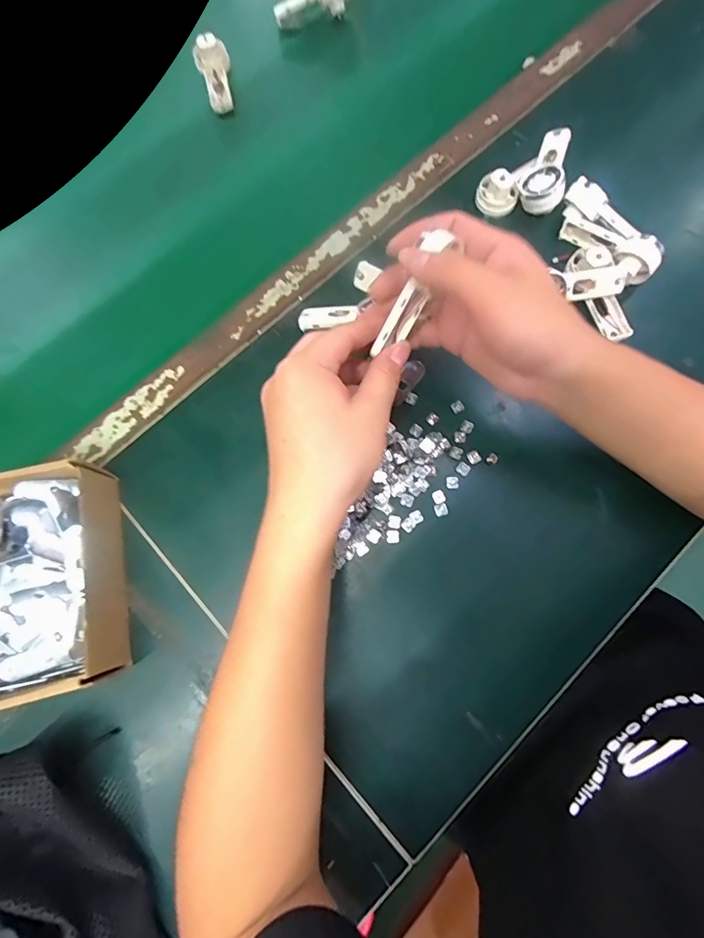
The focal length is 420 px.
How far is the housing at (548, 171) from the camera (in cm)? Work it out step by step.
Edges: (549, 131), (540, 215)
Real size ≈ 8.4 cm
Apparent size = √((549 − 540)² + (215 − 131)²) = 84 px
Depth = focal length × real size / apparent size = 420 × 8.4 / 84 = 42.0 cm
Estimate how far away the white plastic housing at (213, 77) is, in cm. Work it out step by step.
Edges: (202, 33), (230, 113)
Real size ≈ 9.6 cm
Apparent size = √((230 − 202)² + (113 − 33)²) = 85 px
Depth = focal length × real size / apparent size = 420 × 9.6 / 85 = 47.4 cm
